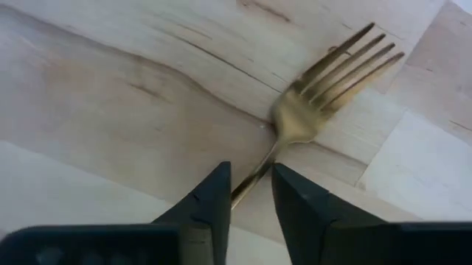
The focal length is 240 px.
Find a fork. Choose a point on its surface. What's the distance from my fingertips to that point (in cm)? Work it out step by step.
Where the fingertips would meet: pixel (257, 173), depth ≈ 10.9 cm
Fork: pixel (317, 95), depth ≈ 10.1 cm
Ahead = object depth − fingertip depth = 10.1 − 10.9 = -0.8 cm
Right of the fingertips ≈ 2.4 cm
Down from the fingertips ≈ -3.4 cm
Straight-line distance = √(ahead² + right² + down²) = √((-0.8)² + 2.4² + (-3.4)²) = 4.2 cm
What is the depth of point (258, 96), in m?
0.100
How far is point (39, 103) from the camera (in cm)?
9.4
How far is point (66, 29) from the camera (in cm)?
8.7
